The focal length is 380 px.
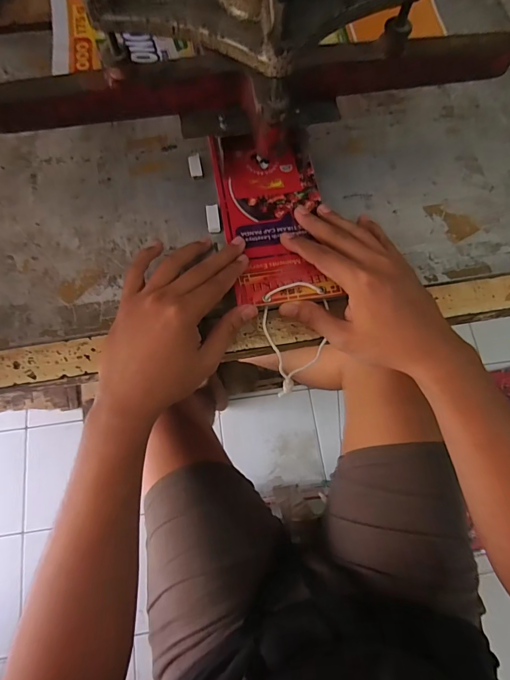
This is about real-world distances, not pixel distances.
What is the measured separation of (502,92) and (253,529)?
631 mm

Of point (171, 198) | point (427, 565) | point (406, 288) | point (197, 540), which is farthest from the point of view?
point (197, 540)

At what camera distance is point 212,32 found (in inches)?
10.68

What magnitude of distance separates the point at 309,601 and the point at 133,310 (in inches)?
14.90

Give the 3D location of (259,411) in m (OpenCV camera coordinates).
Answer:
(0.013, 0.232, 1.216)

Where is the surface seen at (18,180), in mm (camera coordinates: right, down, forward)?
(-246, -165, 390)

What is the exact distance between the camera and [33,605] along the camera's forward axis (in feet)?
0.93

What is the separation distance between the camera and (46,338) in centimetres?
33.9

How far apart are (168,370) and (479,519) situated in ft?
1.00

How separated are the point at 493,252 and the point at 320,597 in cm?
41.9

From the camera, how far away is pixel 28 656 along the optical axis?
274 mm

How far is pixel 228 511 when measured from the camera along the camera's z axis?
1.726 feet

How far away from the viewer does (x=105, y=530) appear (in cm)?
30.2

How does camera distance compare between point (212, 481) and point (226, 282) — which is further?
point (212, 481)

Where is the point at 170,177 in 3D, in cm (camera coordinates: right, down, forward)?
(-8.8, -17.0, 39.5)

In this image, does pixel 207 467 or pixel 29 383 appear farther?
pixel 207 467

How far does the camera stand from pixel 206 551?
19.21 inches

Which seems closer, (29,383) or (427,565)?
(29,383)

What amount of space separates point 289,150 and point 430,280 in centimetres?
20.3

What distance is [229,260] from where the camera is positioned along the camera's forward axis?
0.34 metres

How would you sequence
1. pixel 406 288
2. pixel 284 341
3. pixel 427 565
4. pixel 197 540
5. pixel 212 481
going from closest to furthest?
pixel 406 288 → pixel 284 341 → pixel 427 565 → pixel 197 540 → pixel 212 481

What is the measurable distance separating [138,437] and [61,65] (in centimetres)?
44.8

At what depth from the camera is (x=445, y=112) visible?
43.7cm
